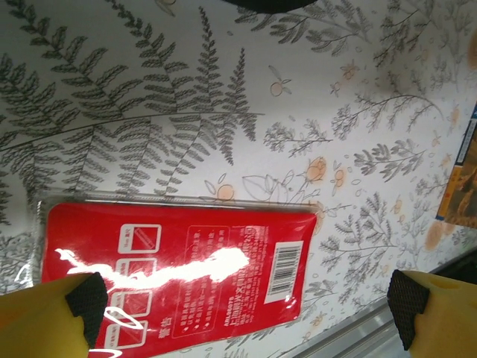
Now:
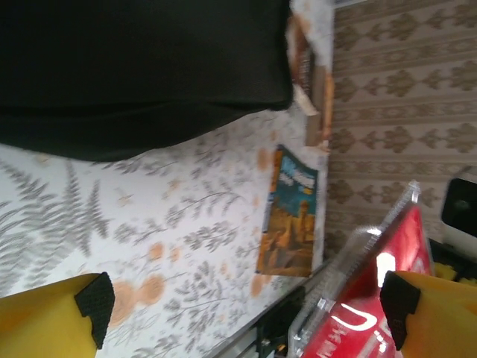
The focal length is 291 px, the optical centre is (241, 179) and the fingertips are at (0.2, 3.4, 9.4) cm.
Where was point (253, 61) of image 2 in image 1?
out of view
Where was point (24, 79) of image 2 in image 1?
out of view
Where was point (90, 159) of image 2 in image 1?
[237, 3]
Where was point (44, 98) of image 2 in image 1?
out of view
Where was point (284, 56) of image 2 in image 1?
out of view
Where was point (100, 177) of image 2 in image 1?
[249, 43]
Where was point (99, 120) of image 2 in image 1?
out of view
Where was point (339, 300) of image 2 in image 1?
out of view
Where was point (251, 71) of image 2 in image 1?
out of view
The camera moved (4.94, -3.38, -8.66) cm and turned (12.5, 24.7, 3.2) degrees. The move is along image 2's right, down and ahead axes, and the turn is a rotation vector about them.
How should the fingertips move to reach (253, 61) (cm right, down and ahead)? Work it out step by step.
In image 1: out of view, so can't triangulate
Depth ≈ 21.4 cm
Right of the camera = (x - centre x) × depth / focal length = (253 - 241) × 21.4 / 291 = 0.9 cm
Down from the camera = (y - centre y) × depth / focal length = (61 - 179) × 21.4 / 291 = -8.7 cm
Offset = (right, down, depth) - fingertips = (0.9, -8.7, 21.4) - (0.2, 3.4, 9.4) = (0.7, -12.1, 12.0) cm
Would the fingertips close on that exact spot? no
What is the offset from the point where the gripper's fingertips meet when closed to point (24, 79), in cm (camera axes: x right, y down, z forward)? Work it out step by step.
In image 1: out of view, so can't triangulate
Depth ≈ 11.3 cm
Right of the camera = (x - centre x) × depth / focal length = (24 - 241) × 11.3 / 291 = -8.4 cm
Down from the camera = (y - centre y) × depth / focal length = (79 - 179) × 11.3 / 291 = -3.9 cm
Offset = (right, down, depth) - fingertips = (-8.4, -3.9, 11.3) - (0.2, 3.4, 9.4) = (-8.6, -7.3, 1.9) cm
Would the fingertips close on that exact spot? no
